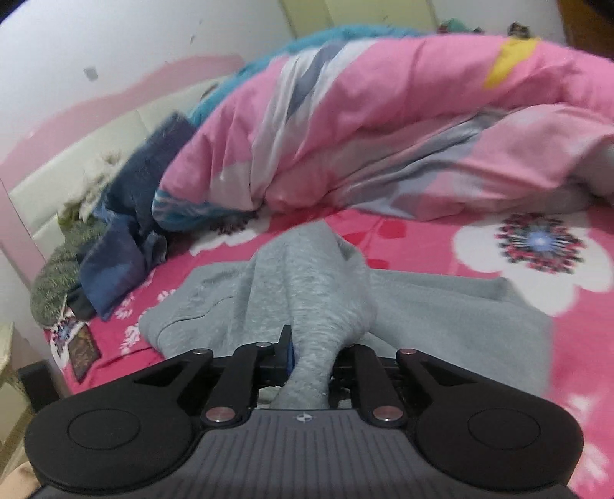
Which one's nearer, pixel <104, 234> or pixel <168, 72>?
The closer one is pixel <104, 234>.
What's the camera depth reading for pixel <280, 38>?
62.5 inches, roughly.
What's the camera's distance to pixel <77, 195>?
Somewhere near 27.4 inches.
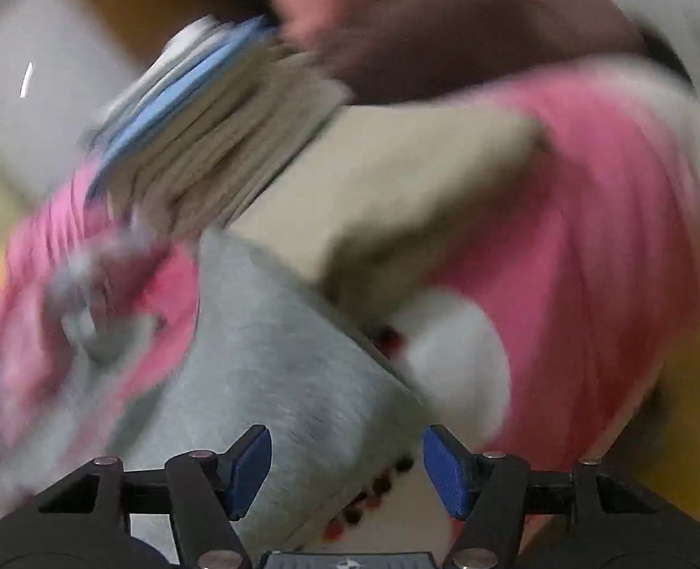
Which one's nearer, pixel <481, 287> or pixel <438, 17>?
The closer one is pixel <481, 287>.
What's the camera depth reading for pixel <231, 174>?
16.2 inches, roughly.
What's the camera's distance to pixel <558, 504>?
Somewhere near 3.1 inches.
